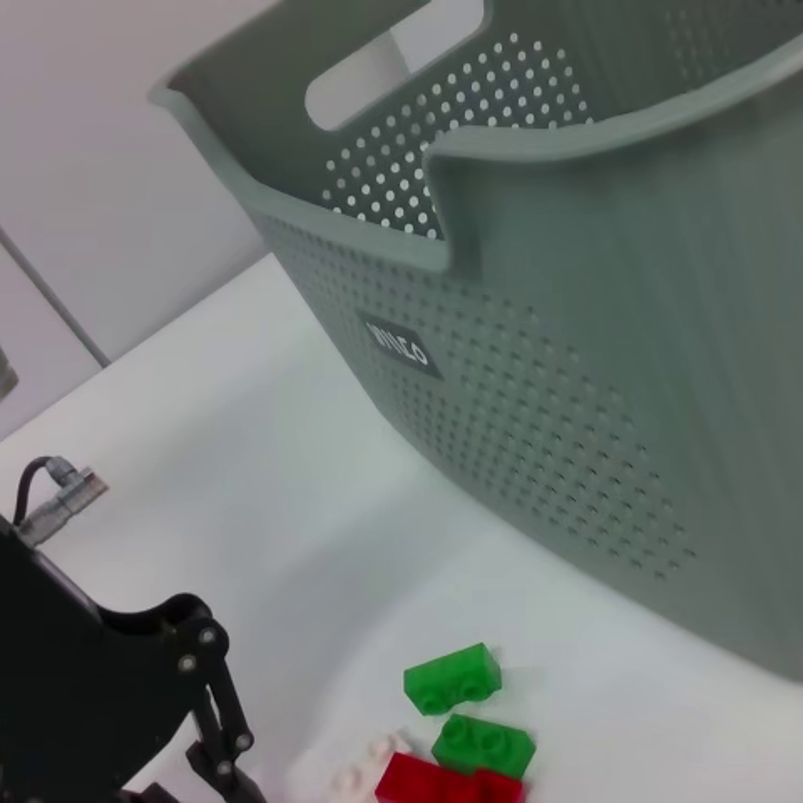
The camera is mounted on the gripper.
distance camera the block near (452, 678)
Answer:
359 millimetres.
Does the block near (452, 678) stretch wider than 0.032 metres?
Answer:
No.
